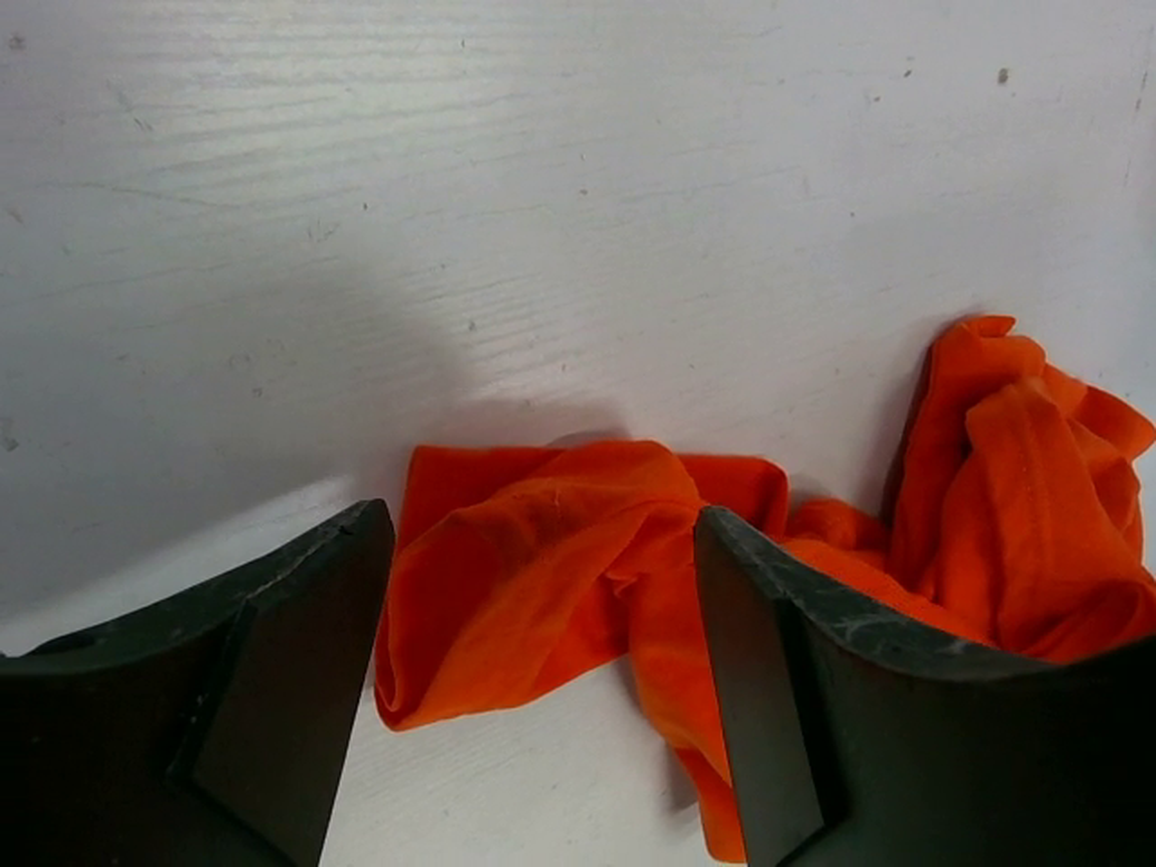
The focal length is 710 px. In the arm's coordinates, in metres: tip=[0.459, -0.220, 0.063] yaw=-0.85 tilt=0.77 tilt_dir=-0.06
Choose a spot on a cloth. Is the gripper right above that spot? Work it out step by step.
Cloth: at (544, 568)
Going straight down, the gripper lands at: (495, 488)
Offset right in the image ≈ 0.006 m
Offset up in the image ≈ -0.017 m
Image right, in the arm's axes = (cos(yaw), sin(yaw)) = (cos(-0.85), sin(-0.85)) = (0.660, -0.751)
Image up, in the arm's axes = (-sin(yaw), cos(yaw)) = (0.751, 0.660)
Move = offset right * image right + offset up * image up = 0.006 * (0.660, -0.751) + (-0.017) * (0.751, 0.660) = (-0.009, -0.016) m
Target = tip + move = (0.459, -0.220) + (-0.009, -0.016) = (0.450, -0.236) m
Length of the move = sqrt((-0.009)^2 + (-0.016)^2) = 0.018 m
Lined up (within 0.02 m)? 0.018 < 0.02, so yes
